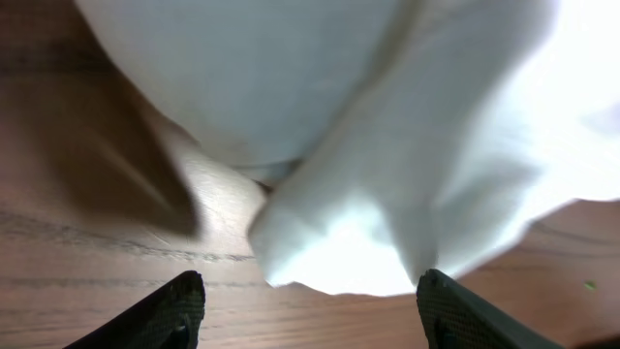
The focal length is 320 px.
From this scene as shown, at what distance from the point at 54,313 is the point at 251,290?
0.067 metres

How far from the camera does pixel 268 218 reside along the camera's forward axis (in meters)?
0.108

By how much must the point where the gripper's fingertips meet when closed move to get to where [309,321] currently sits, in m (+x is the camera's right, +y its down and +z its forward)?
(0.000, 0.034, 0.051)

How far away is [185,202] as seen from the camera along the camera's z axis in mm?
101

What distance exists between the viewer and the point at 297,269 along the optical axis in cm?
11.9

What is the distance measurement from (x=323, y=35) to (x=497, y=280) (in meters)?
0.170

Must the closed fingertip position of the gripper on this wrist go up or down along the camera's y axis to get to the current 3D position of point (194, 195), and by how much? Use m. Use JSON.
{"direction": "up", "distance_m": 0.027}

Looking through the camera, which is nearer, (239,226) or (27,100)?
(27,100)

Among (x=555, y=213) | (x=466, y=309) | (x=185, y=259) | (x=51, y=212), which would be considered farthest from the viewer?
(x=555, y=213)

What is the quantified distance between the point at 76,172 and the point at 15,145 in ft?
0.047

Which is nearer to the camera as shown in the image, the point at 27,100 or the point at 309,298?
the point at 27,100

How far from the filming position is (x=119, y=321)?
0.062 m

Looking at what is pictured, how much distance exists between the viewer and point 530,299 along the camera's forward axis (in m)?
0.199

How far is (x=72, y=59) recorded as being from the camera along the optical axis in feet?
0.248

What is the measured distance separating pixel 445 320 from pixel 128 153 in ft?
0.320

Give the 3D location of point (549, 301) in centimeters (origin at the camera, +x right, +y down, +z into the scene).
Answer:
(15.9, 8.5, 20.9)

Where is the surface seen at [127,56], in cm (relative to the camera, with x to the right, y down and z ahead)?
(-4.3, -2.8, 7.3)

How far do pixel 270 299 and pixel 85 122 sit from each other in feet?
0.306

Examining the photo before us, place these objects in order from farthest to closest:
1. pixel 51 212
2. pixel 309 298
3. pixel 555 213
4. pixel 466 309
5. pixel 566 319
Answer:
pixel 566 319 > pixel 555 213 > pixel 309 298 > pixel 51 212 > pixel 466 309

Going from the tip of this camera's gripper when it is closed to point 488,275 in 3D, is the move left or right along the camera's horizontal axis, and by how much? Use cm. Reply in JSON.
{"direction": "right", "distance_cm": 9.9}

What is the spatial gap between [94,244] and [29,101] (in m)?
0.046

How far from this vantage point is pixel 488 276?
0.173 meters

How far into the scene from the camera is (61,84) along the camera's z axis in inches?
3.05

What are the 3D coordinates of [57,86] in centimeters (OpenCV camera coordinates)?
(-6.3, -2.2, 7.7)

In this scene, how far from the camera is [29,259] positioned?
0.095 metres

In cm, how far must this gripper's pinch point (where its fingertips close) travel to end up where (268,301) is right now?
4.5

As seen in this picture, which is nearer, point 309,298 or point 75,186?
point 75,186
